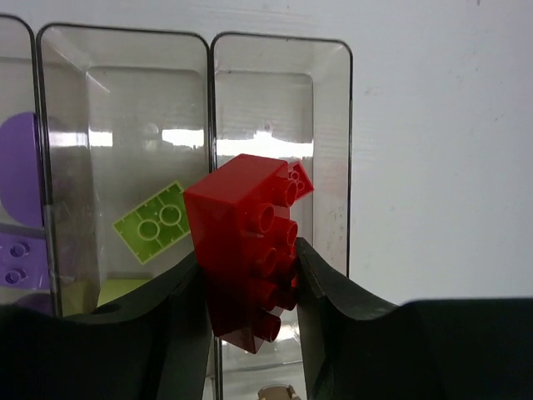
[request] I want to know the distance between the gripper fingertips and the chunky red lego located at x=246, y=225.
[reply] 5.1 cm
